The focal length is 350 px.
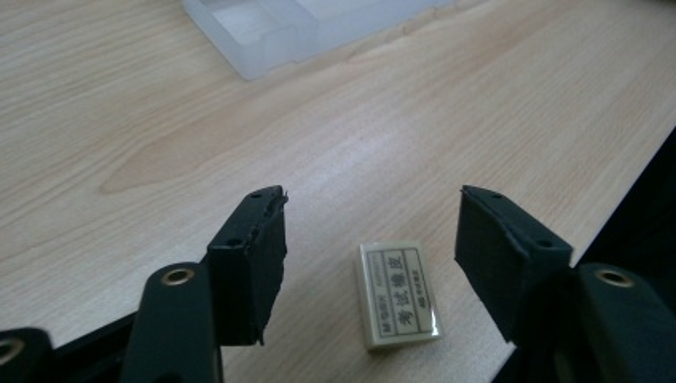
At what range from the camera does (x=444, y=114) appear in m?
0.17

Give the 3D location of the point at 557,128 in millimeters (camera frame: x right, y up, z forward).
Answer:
(110, 32, 173)

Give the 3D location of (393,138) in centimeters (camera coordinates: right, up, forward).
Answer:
(2.5, 2.5, 15.9)

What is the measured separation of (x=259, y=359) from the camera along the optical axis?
106 mm

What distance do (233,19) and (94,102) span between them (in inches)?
3.38

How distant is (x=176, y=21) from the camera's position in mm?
188

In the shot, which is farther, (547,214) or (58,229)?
(547,214)

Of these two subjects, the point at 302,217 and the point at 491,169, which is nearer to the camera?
the point at 302,217

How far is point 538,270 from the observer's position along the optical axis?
0.219 feet

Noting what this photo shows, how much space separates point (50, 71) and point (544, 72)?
255 millimetres

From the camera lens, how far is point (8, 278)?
0.11 meters

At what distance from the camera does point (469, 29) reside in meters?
0.21

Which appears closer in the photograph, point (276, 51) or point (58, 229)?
point (58, 229)

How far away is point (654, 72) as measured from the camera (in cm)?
20.6

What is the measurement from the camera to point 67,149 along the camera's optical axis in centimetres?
13.9

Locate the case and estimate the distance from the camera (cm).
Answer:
(295, 27), 16.2 cm

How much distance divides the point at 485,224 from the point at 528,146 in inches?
4.09

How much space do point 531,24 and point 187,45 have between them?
209mm

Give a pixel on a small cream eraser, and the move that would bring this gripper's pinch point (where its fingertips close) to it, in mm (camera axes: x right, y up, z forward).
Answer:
(396, 292), offset (9, -25, -1)
